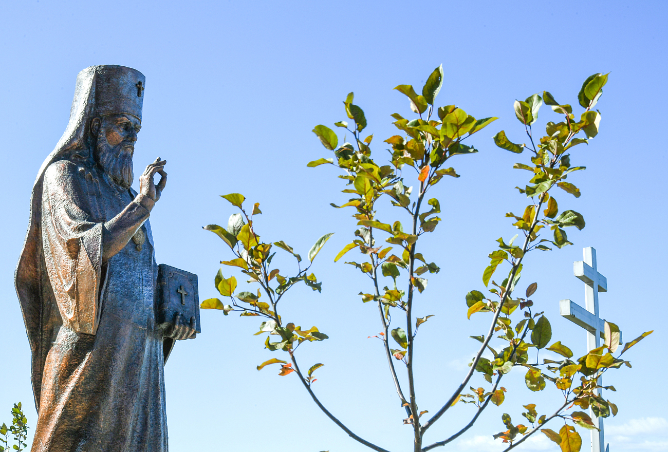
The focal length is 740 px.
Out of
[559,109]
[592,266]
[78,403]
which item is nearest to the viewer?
[559,109]

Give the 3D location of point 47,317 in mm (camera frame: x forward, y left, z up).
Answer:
(3723, 1442, -461)

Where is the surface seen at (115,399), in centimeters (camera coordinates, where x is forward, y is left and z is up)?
(359, 106, -84)

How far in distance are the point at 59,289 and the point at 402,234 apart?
1868mm

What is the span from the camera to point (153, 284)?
13.0ft

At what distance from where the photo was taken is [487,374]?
9.23 ft

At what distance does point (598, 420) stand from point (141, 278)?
14.5 feet

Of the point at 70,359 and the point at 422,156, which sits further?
the point at 70,359

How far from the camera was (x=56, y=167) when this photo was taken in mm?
3779

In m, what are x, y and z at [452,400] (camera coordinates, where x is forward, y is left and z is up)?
(2.56, -0.41, -0.60)

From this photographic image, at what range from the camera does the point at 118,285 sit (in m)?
3.73

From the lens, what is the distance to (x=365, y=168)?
8.84ft

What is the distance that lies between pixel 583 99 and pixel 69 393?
2615 millimetres

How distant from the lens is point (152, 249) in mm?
4062

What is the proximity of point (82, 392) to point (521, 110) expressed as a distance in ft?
7.77

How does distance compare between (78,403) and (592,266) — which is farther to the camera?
(592,266)

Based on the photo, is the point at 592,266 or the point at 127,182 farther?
the point at 592,266

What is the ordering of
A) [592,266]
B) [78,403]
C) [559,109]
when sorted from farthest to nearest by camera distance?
[592,266] → [78,403] → [559,109]

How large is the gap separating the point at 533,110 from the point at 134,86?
229 centimetres

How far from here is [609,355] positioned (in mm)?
2545

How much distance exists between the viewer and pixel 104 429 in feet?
11.5

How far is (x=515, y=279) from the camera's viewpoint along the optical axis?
2.80 metres

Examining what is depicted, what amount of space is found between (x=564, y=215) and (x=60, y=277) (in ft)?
7.72
